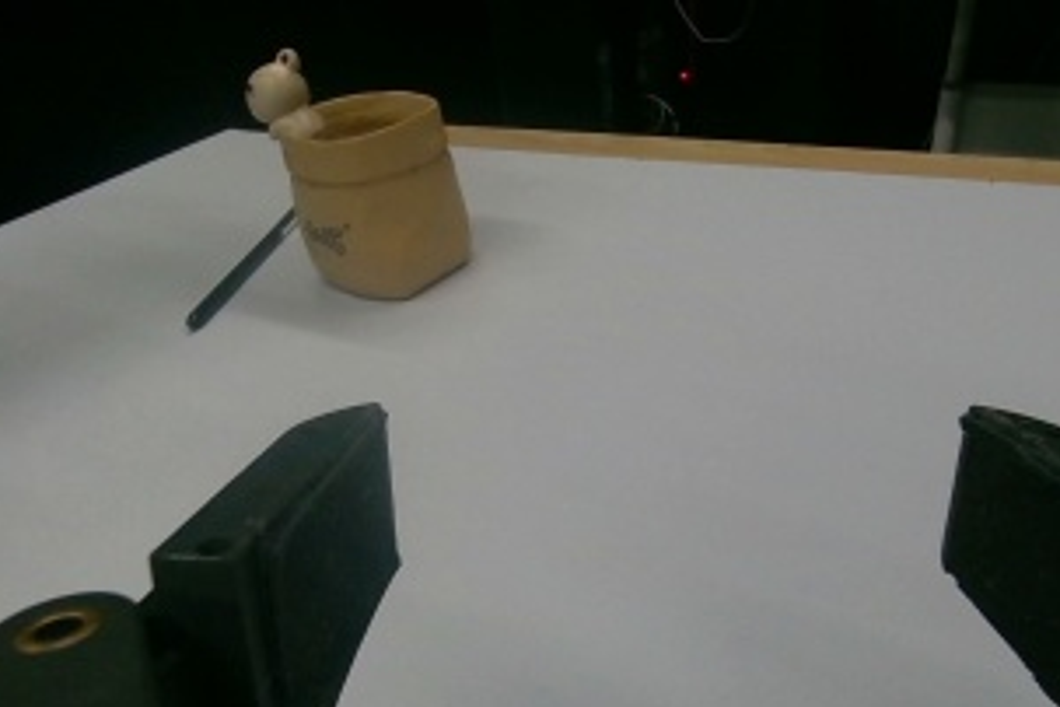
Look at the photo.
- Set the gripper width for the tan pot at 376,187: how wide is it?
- Something like 7.4 centimetres.
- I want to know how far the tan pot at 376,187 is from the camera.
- It's 32.4 centimetres away.
